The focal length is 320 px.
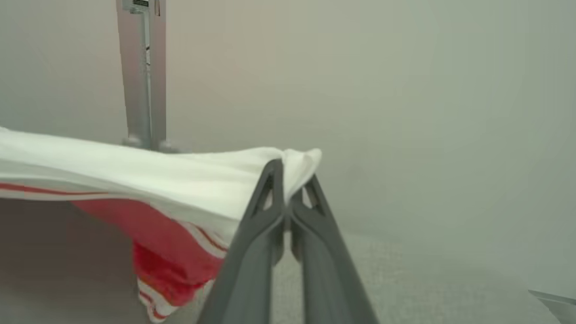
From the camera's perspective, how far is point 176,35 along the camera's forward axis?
495 mm

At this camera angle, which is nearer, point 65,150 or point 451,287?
point 65,150

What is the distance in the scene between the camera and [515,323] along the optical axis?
29.1 centimetres

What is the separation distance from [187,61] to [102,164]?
1.410 ft

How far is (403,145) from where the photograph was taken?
0.56 m

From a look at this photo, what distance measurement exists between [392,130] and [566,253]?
0.45m

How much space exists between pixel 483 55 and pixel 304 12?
10.67 inches

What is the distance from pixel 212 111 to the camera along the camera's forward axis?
558 mm

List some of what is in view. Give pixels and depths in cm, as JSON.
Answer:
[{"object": "garment", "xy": [73, 169], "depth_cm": 12.6}]

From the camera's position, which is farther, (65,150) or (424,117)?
(424,117)

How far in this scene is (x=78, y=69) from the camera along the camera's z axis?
0.53 metres

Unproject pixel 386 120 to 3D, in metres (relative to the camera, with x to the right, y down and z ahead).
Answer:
(0.164, -0.069, 0.538)

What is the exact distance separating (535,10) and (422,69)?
0.16 metres

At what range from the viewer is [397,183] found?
1.961ft

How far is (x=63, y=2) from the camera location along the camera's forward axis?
0.47m

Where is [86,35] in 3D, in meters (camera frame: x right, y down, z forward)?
(-0.329, -0.206, 0.497)

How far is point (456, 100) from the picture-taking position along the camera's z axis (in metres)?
0.51

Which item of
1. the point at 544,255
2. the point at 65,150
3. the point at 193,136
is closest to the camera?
the point at 65,150
